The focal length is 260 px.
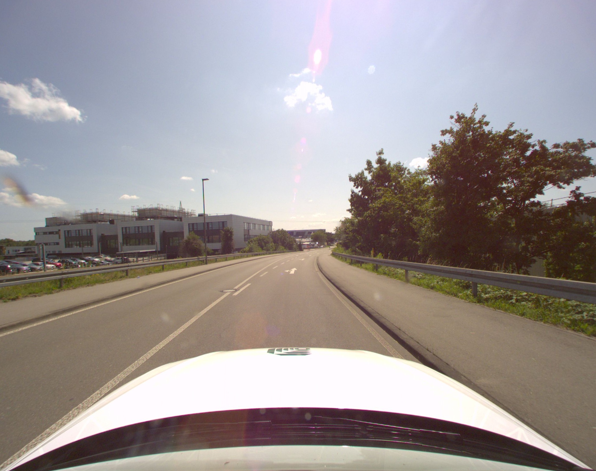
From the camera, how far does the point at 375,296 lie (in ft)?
24.6

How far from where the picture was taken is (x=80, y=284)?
10217 mm

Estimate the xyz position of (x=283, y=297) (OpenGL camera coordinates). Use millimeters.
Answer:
(-481, -1914, -8102)

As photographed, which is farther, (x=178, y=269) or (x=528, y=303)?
(x=178, y=269)

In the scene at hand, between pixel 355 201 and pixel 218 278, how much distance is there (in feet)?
53.4

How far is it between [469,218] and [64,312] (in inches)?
560

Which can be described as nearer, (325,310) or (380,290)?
(325,310)

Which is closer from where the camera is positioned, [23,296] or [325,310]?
[325,310]

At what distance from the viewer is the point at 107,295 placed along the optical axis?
8.10 m

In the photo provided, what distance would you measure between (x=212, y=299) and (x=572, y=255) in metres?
11.5

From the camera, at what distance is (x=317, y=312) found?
20.5 feet

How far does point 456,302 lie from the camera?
6306 mm

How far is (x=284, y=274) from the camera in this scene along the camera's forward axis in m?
15.5

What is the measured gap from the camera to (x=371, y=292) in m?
8.24

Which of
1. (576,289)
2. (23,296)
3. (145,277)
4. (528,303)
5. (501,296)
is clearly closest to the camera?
(576,289)

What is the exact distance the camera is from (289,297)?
803 centimetres

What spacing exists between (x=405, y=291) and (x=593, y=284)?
13.9 ft

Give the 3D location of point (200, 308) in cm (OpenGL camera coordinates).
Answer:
(-252, -185, -653)

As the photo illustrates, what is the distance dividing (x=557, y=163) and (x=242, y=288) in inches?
441

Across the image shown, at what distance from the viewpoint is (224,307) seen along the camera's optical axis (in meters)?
6.71

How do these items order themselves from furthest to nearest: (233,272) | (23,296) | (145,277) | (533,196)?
(233,272) > (145,277) > (533,196) > (23,296)

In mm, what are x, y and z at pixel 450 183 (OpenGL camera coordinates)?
(6558, 2200, -11843)

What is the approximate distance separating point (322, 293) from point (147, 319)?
5.15 metres
